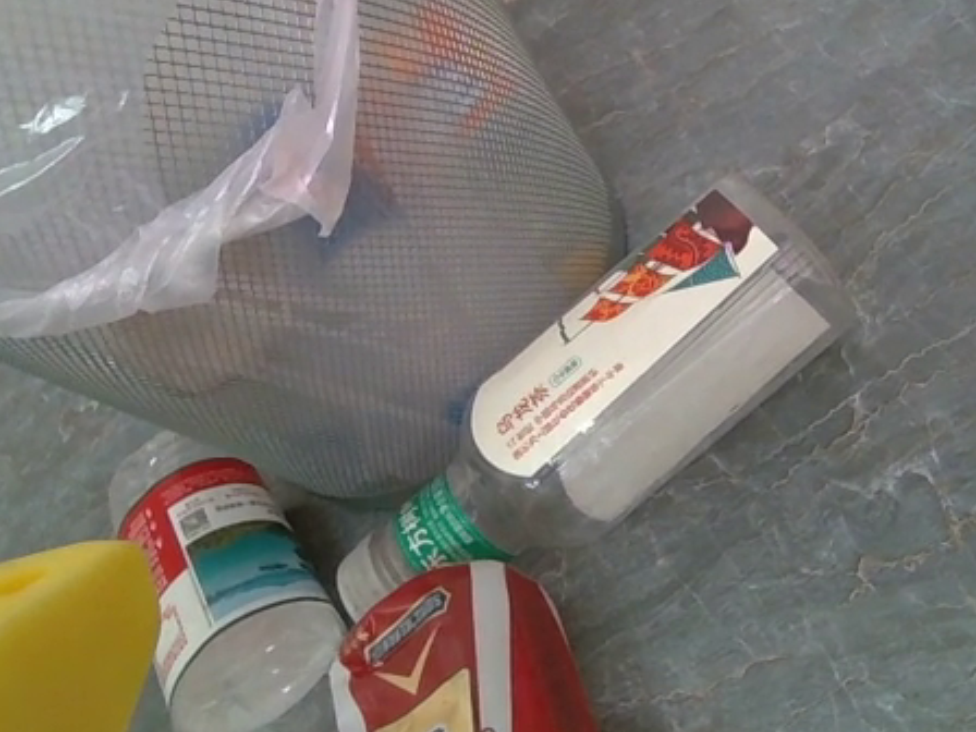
### I need the image direction: is the red-label bottle up or down from the green cap at (443, 523) in this shot?
down

### Seen in this image, does the gripper lie left or right of the red-label bottle?
right

### Would the gripper's fingertips be past the red-label bottle after a 1 inch push forward? Write 1 for yes and 0 for no.
0

### moving the gripper right: does that increase its distance from the green cap at (443, 523)? Write 1 for yes and 0 for no.
1

